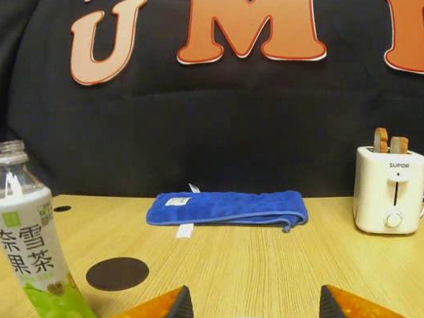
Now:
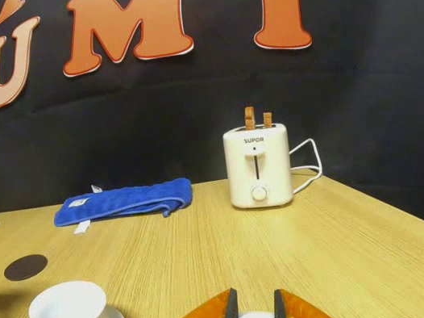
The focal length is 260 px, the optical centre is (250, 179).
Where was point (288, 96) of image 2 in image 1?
[409, 120]
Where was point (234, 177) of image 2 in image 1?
[369, 200]
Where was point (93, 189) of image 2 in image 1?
[191, 188]
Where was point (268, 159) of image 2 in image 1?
[409, 187]
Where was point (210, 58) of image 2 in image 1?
[339, 69]
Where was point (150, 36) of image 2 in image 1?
[279, 36]
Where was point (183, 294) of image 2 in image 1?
out of view
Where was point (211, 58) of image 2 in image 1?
[340, 69]
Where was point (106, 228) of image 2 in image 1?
[217, 236]
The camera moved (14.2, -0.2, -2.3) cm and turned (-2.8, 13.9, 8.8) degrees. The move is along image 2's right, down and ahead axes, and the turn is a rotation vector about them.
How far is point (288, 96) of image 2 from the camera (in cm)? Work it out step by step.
Match in image 1: (409, 120)
Lens distortion: too large to triangulate
Depth ≈ 71.2 cm
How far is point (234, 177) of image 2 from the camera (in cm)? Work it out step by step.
Match in image 1: (369, 200)
Lens distortion: too large to triangulate
Depth ≈ 51.3 cm
